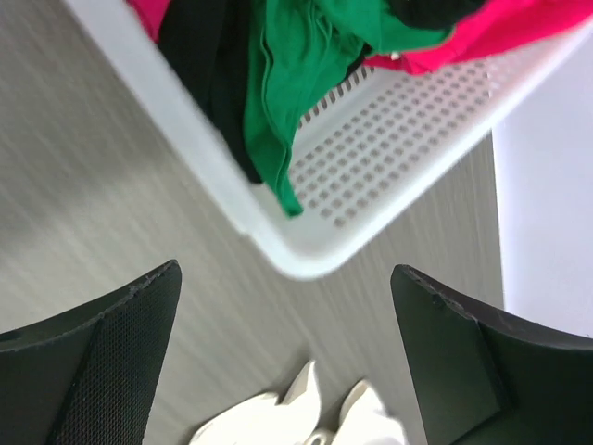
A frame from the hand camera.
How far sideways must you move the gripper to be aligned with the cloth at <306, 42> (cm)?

right 1.0 cm

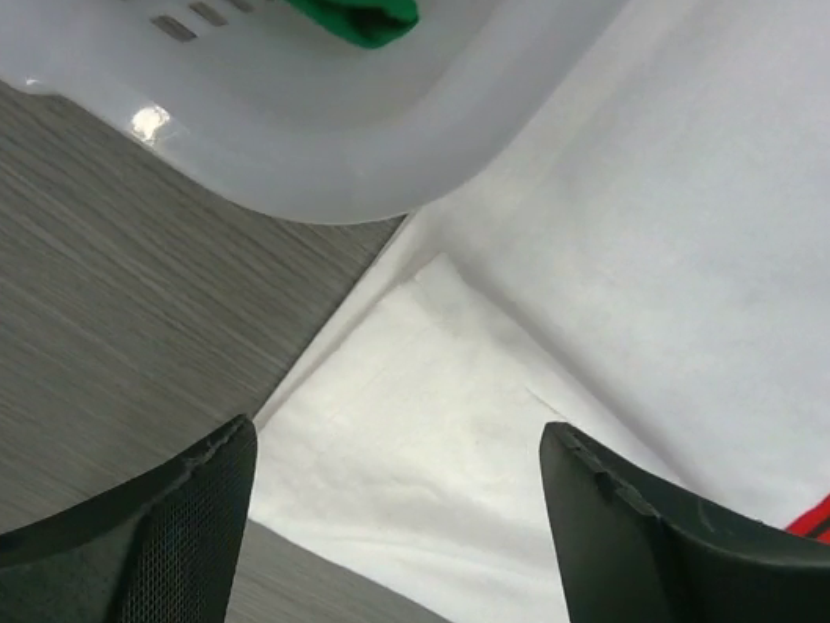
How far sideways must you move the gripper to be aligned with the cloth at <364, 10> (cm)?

left 0.6 cm

